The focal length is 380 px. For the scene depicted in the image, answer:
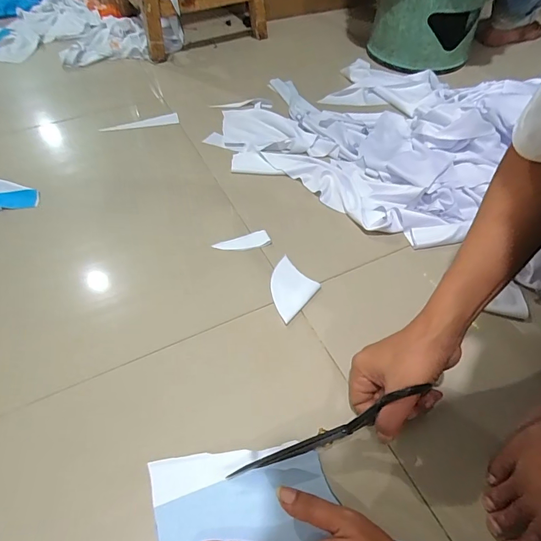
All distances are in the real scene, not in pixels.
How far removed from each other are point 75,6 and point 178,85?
0.50 m

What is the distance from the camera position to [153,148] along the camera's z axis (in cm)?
73.0

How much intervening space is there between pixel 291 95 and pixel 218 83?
0.18 m

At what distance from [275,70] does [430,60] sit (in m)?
0.38

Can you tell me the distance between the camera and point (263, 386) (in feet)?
1.48

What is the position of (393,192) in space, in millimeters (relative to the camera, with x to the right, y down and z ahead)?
(201, -128, 626)

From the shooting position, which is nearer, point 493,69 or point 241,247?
point 241,247

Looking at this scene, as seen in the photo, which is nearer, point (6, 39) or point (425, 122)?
point (425, 122)

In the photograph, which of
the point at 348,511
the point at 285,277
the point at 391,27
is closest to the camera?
the point at 348,511

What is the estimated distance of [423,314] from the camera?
1.265 ft

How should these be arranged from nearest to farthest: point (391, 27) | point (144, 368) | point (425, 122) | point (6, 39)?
point (144, 368), point (425, 122), point (391, 27), point (6, 39)

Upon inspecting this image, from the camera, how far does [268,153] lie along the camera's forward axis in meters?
0.72

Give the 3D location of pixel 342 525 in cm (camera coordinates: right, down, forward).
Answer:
(6.3, 22.1, 33.1)

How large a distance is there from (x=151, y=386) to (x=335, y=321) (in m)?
0.24

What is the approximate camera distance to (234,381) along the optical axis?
0.45 m

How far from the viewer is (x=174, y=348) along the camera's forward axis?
0.47 m

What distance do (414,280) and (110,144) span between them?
0.60 m

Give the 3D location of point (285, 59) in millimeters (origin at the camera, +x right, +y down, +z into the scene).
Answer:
(38, -556, 1010)

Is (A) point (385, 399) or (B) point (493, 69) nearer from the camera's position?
(A) point (385, 399)

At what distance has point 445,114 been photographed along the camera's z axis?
661 millimetres

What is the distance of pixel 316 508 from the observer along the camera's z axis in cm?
34.4

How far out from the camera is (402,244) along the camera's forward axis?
0.59 metres

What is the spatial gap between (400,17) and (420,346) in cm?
82.3
